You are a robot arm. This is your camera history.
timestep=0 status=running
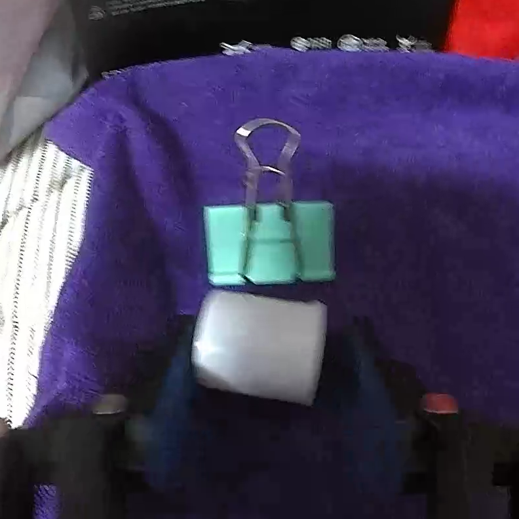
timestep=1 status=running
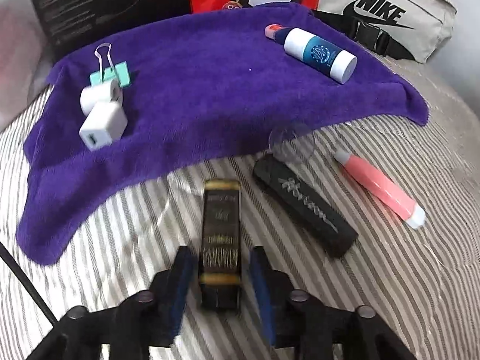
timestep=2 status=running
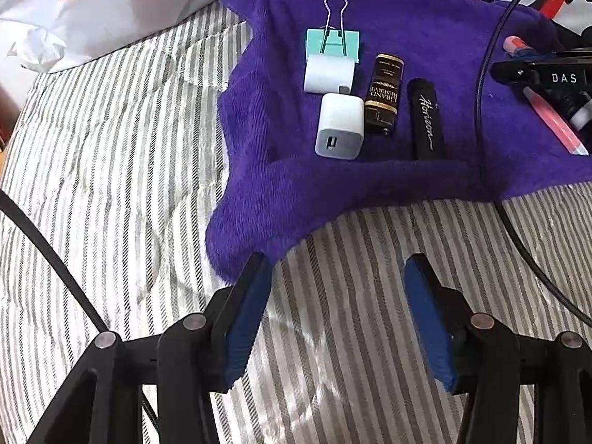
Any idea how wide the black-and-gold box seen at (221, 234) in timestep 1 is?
~2.2 cm
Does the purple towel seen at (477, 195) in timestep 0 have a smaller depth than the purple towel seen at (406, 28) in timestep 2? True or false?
true
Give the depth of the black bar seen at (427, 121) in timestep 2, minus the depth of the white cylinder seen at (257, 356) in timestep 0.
10.9 cm
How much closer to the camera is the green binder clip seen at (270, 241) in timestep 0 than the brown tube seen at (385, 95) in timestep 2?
8.2 cm
